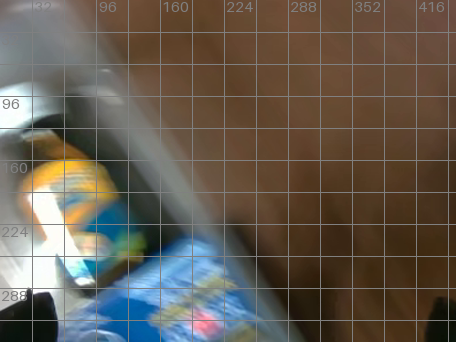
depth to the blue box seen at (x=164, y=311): 7 inches
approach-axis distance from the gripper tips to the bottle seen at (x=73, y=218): 4 inches
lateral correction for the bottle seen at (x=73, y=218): left
